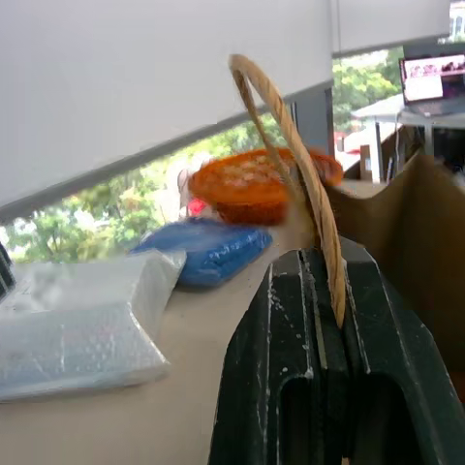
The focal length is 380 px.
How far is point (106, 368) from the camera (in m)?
0.36
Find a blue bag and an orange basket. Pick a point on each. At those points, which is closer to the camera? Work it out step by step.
Blue bag: pixel (219, 249), depth ≈ 48.7 cm
Orange basket: pixel (241, 184), depth ≈ 73.1 cm
Comparison: 48.7 < 73.1
Closer: blue bag
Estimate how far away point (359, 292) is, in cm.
6.7
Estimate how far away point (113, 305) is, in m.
0.37
